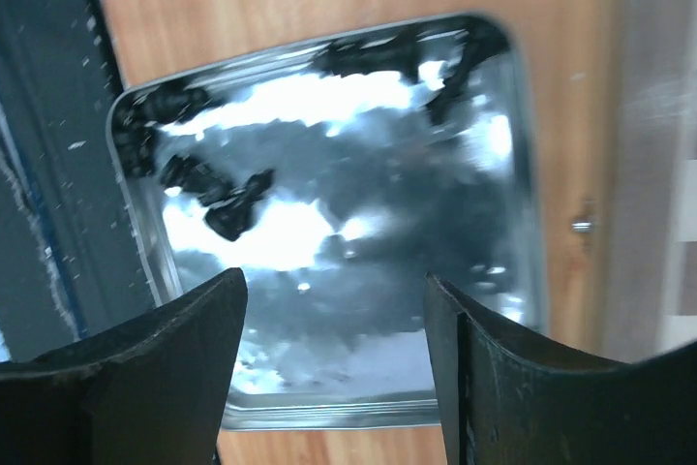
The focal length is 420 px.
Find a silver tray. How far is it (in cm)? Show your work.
Pixel: (400, 201)
Endpoints: (306, 41), (378, 425)
Apparent size = √((378 − 306)² + (425 − 41)²) = 391 px
Actual size ≈ 19.4 cm
Depth = focal length × actual size / apparent size = 420 × 19.4 / 391 = 20.8 cm
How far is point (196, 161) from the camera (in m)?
0.200
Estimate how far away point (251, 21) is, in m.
0.181
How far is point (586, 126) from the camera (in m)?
0.170
